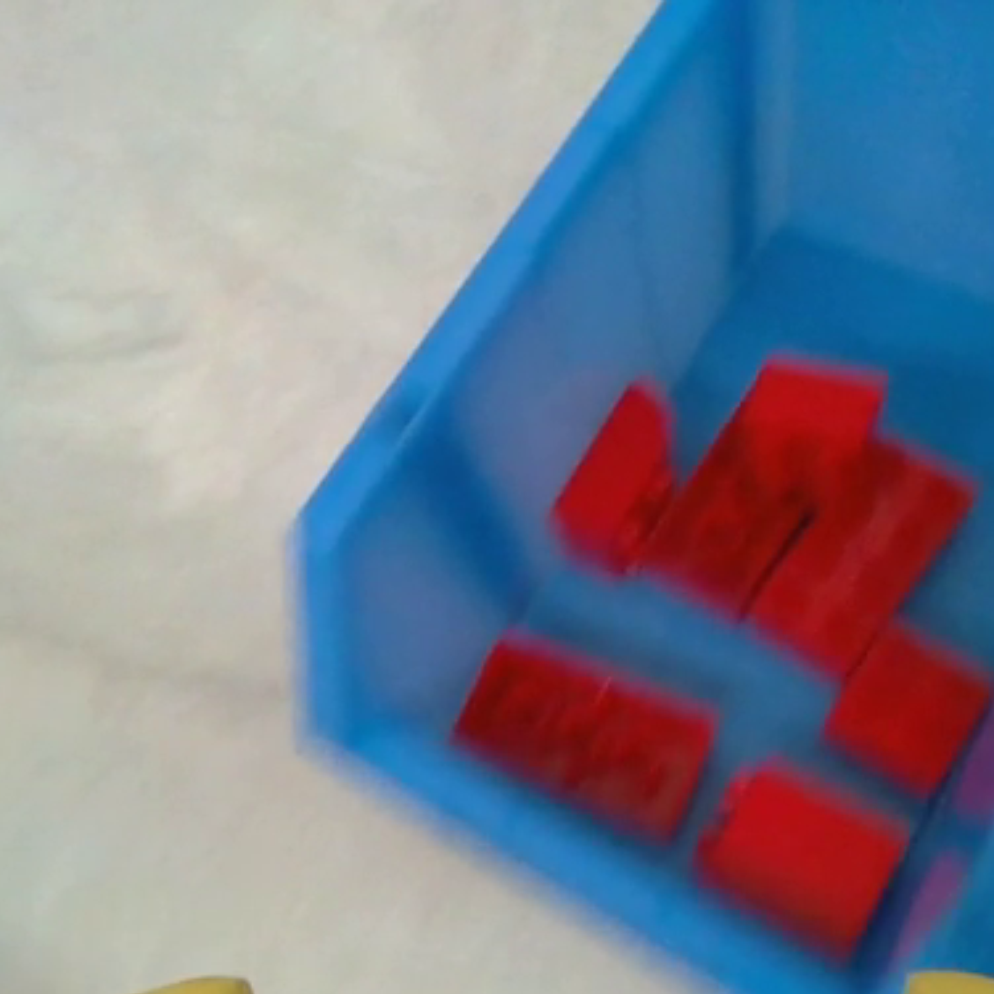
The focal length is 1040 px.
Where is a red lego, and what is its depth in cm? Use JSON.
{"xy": [797, 852], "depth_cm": 24.5}
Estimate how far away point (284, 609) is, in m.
0.33
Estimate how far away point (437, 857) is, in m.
0.29
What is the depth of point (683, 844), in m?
0.28
